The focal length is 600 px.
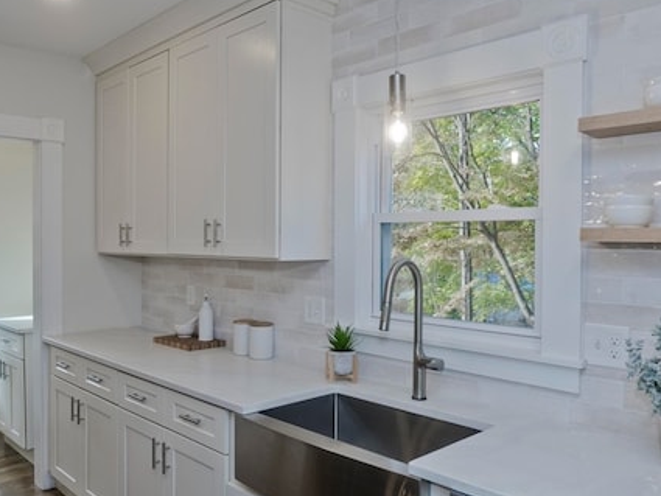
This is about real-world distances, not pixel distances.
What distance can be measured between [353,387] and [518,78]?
1.24 metres

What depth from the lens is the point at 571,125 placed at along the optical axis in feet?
6.19

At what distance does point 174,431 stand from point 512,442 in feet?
4.19

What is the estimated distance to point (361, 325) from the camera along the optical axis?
2.45 metres

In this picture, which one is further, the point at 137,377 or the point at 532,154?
the point at 137,377

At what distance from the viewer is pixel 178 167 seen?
9.53 feet

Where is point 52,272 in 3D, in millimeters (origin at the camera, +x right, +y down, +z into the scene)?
(-1614, 144, 3347)

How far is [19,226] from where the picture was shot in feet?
14.6

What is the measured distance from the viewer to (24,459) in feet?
12.5

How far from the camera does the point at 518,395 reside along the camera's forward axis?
2003 mm

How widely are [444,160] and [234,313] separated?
1.35 m

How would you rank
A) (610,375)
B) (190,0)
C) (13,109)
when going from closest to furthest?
(610,375)
(190,0)
(13,109)

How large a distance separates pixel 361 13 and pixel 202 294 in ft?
5.48

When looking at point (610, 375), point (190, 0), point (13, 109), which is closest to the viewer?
point (610, 375)

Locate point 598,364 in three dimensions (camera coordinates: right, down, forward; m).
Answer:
(0.79, 0.35, 1.85)

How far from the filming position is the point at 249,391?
85.1 inches

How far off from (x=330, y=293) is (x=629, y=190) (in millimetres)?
1204

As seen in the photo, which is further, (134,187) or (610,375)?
(134,187)

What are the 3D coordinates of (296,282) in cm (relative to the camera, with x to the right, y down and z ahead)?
(-16, 16, 273)

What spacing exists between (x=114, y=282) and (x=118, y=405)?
3.83 ft

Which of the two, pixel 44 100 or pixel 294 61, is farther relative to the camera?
pixel 44 100

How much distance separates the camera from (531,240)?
6.88 ft

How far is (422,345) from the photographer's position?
6.98 ft
